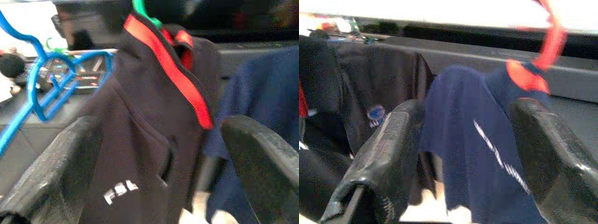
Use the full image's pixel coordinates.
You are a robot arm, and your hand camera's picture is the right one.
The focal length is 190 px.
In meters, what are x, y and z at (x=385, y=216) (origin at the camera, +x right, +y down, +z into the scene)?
(-0.020, 0.034, 0.060)

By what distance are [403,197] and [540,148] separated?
0.170 ft

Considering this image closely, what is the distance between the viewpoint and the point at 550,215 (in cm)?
6.6

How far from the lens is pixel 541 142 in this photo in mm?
68

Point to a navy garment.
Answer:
(480, 158)

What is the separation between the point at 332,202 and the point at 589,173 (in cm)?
7.6

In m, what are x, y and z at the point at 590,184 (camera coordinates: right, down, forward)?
(0.039, 0.021, 0.052)

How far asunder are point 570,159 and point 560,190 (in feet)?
0.038

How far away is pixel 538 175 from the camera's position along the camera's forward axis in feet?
0.232

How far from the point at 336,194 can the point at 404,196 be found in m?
0.021

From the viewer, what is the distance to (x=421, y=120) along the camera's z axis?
8.7 cm

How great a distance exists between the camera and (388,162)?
0.057 meters

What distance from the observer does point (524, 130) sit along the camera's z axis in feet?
0.268

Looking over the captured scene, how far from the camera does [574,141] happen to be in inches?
2.41

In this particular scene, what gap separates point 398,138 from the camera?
0.063 metres
